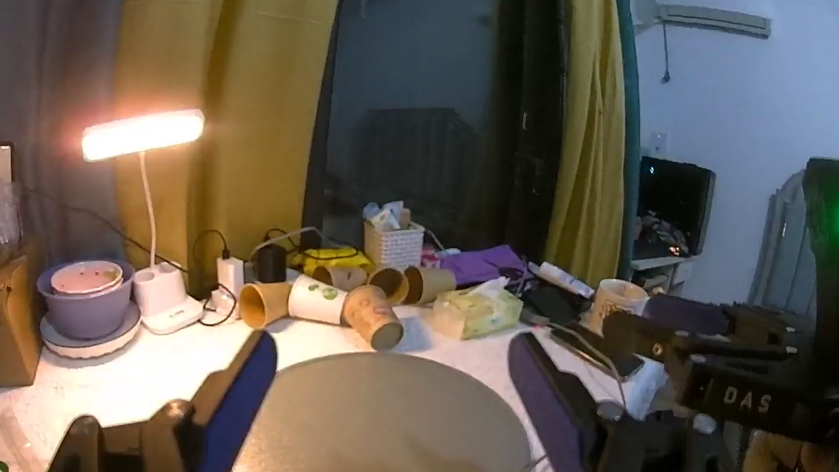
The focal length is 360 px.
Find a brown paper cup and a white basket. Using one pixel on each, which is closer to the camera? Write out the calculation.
Brown paper cup: at (367, 310), depth ≈ 49.4 cm
White basket: at (396, 247), depth ≈ 70.4 cm
Depths: 49.4 < 70.4
Answer: brown paper cup
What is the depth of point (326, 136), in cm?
70.6
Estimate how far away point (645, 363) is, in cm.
44.0
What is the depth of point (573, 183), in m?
1.112
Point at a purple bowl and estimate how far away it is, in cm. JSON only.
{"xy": [84, 318], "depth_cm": 33.6}
